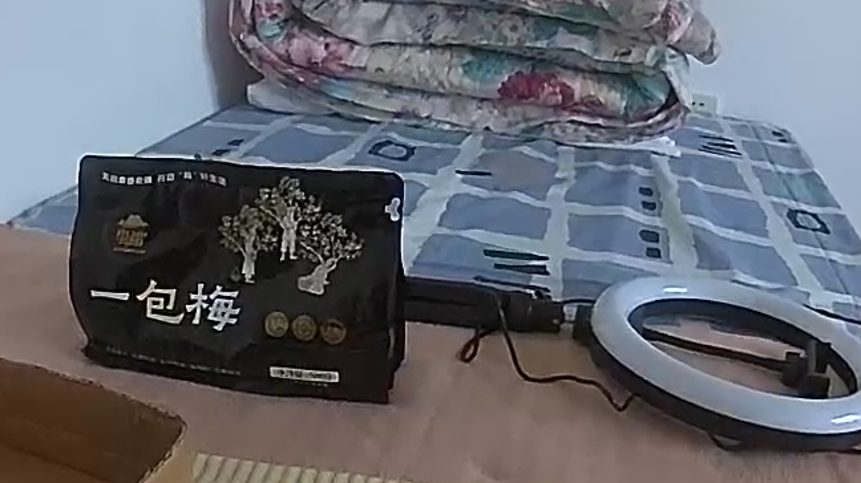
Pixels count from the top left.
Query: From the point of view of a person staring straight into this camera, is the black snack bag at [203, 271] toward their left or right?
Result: right
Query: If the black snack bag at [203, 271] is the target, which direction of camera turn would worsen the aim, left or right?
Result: right
